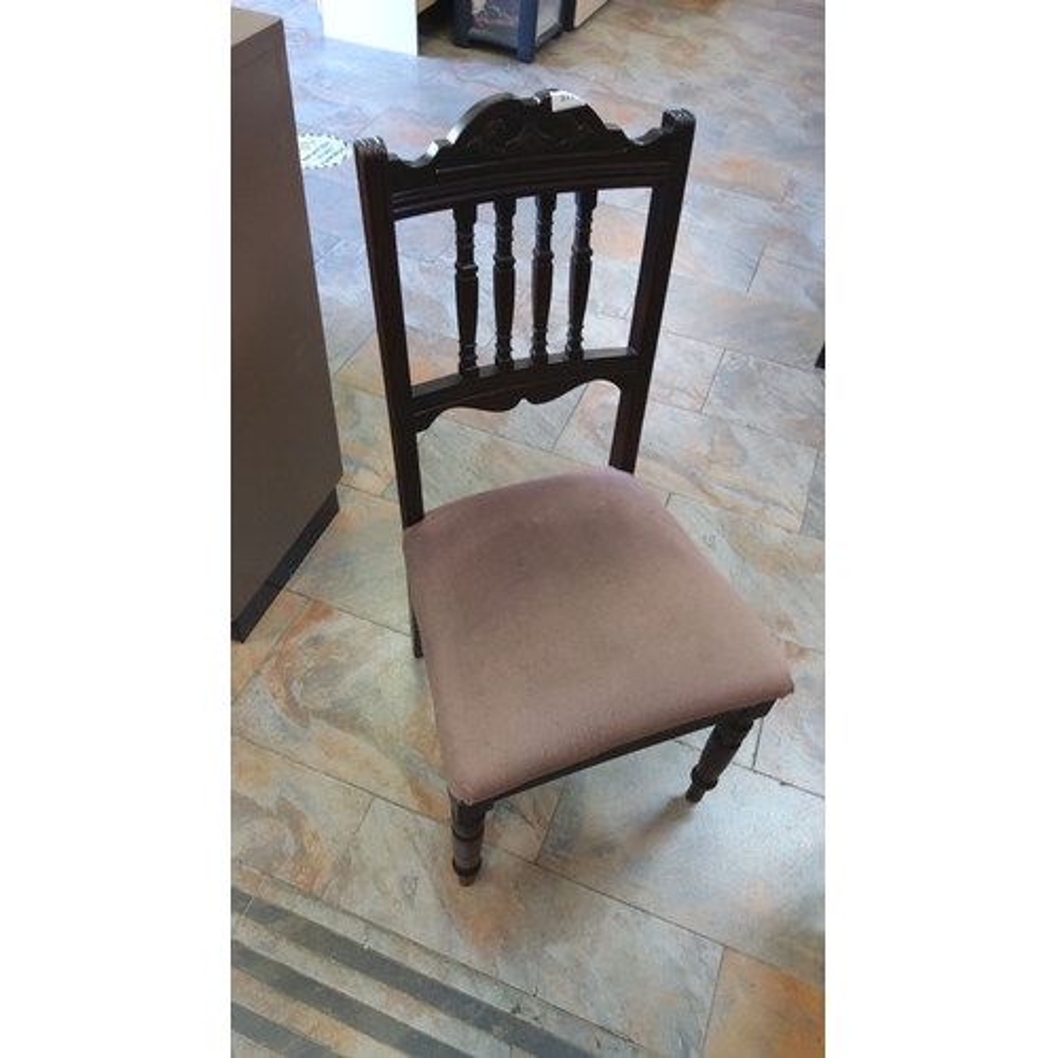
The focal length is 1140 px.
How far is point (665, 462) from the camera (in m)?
2.06
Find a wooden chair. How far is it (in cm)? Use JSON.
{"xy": [559, 549], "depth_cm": 134.1}
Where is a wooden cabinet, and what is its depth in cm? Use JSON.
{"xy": [274, 335], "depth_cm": 153.1}
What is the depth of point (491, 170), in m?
1.17
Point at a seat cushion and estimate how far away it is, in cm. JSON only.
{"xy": [574, 629], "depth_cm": 127.2}
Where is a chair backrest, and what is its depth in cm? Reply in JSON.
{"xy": [498, 180], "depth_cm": 117.3}
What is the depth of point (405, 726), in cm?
163.3
